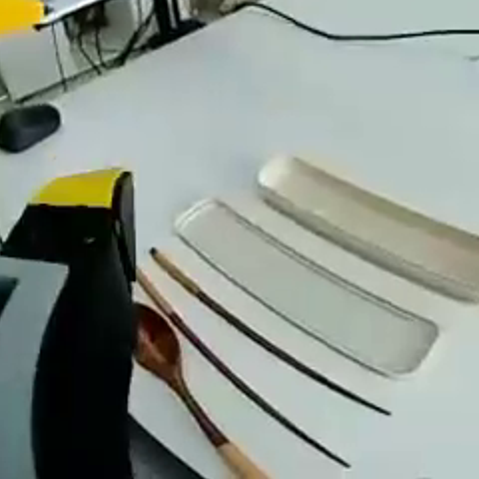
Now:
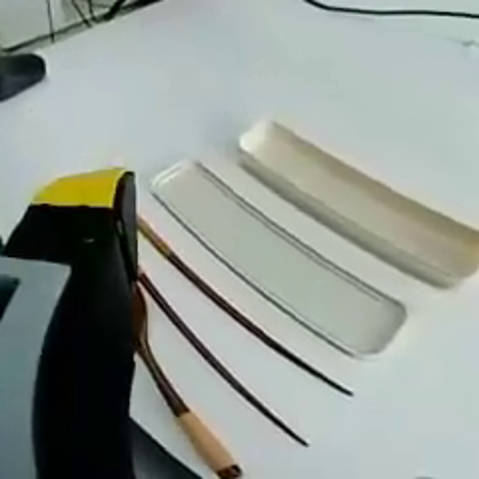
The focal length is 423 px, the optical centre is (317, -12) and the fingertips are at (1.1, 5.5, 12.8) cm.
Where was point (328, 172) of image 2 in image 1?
[351, 201]
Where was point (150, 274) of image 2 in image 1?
[181, 314]
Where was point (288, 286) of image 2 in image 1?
[318, 314]
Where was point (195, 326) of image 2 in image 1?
[229, 361]
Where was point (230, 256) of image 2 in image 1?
[259, 290]
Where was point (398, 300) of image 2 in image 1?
[428, 319]
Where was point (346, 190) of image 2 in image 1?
[370, 217]
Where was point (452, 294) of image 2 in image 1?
out of view
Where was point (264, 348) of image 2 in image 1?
[299, 376]
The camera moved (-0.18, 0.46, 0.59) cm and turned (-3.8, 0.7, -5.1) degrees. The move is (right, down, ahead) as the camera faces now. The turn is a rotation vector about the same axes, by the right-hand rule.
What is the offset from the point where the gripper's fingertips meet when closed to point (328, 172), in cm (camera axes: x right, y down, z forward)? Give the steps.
Same point in image 1: (351, 201)
Lens distortion: too large to triangulate
Depth ≈ 35.6 cm
Right of the camera ≈ 1.0 cm
Down from the camera ≈ 16.6 cm
Offset = (right, down, depth) − fingertips = (1.0, 16.6, 35.6) − (1.1, 5.5, 12.8) = (-0.1, 11.1, 22.8) cm
Between the fingers? no
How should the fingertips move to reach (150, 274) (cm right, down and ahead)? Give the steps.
Same point in image 1: (181, 314)
Lens distortion: too large to triangulate
Depth ≈ 24.7 cm
Right of the camera ≈ -12.6 cm
Down from the camera ≈ 21.6 cm
Offset = (right, down, depth) − fingertips = (-12.6, 21.6, 24.7) − (1.1, 5.5, 12.8) = (-13.7, 16.1, 11.9) cm
Between the fingers? no
